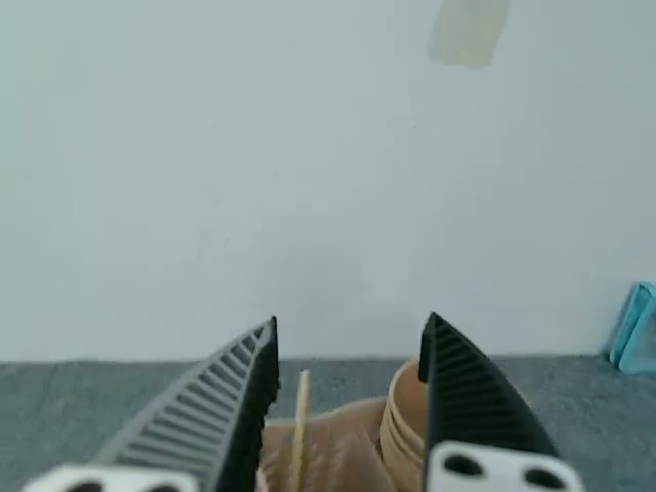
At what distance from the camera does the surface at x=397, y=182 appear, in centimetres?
About 45.6 cm.
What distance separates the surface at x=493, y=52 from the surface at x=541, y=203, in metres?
My estimate is 0.172 m.
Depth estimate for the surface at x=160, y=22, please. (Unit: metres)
Approximately 0.352 m.
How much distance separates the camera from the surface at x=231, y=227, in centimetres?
The camera is 46.0 cm from the surface at x=231, y=227.
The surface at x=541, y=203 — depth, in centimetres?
Close to 49.1 cm.
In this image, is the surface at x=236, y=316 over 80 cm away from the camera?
nope
